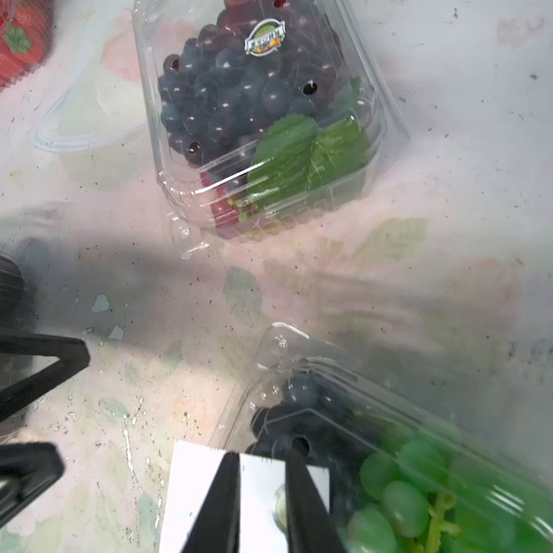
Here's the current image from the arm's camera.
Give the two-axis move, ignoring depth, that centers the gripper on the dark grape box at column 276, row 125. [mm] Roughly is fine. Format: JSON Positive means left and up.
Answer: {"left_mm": -11, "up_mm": 85}
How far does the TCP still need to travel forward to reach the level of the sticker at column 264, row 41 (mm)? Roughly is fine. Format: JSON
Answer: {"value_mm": 168}
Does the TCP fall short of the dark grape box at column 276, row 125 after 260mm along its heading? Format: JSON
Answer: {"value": false}
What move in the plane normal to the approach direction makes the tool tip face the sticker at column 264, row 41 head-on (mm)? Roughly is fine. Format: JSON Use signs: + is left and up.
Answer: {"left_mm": -4, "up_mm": 128}
